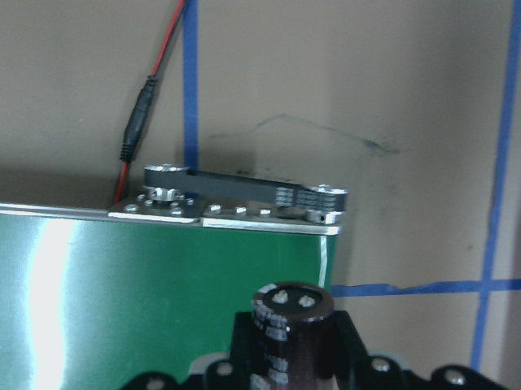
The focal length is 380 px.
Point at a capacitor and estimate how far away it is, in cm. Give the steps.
Position in the image: (291, 348)
Edge pixels: (253, 335), (333, 336)
Apparent size = √((333 - 253)² + (336 - 335)²) = 80 px
True size ≈ 2.8 cm
Depth = focal length · true size / apparent size = 380 · 2.8 / 80 = 13.3 cm
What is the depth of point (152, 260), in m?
0.208
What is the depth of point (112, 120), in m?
0.257
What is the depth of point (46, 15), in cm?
24.1
